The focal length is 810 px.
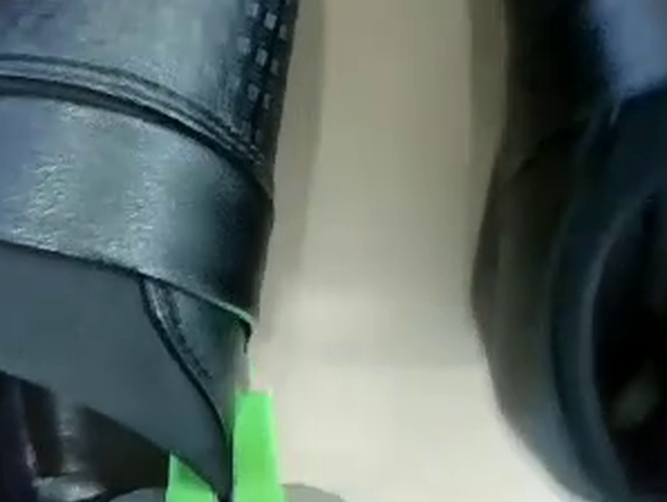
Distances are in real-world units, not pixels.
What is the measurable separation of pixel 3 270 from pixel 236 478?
0.160 feet

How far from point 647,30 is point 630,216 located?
0.113ft

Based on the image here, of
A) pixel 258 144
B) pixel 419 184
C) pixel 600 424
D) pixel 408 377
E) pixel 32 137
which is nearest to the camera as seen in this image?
pixel 32 137

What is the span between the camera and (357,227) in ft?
0.789

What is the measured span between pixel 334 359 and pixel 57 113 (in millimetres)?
175

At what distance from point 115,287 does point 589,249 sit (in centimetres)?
9.5

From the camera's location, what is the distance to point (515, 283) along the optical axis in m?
0.183

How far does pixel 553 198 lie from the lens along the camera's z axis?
0.527 feet

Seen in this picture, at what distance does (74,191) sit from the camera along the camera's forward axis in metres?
0.100

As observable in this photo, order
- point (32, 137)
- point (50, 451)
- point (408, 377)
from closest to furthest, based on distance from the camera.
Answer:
point (32, 137) → point (50, 451) → point (408, 377)

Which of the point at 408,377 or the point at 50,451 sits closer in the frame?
the point at 50,451

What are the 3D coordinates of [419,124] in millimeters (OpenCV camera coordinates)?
(25, -35, 227)

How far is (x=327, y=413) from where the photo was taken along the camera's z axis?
0.899ft

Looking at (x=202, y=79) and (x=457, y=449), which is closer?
(x=202, y=79)

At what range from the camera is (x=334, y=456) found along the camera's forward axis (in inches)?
11.20

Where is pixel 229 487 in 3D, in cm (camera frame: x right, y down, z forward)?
(-1.5, 3.6, 12.0)

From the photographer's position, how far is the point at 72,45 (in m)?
0.103

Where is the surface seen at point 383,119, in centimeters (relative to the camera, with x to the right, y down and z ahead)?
(1.4, -3.6, 22.5)

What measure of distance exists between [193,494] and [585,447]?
102 millimetres

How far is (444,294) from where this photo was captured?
0.255m

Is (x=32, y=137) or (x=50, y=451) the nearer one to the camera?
(x=32, y=137)

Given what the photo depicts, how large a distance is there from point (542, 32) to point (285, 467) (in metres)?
0.184

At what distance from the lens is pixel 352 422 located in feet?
0.909
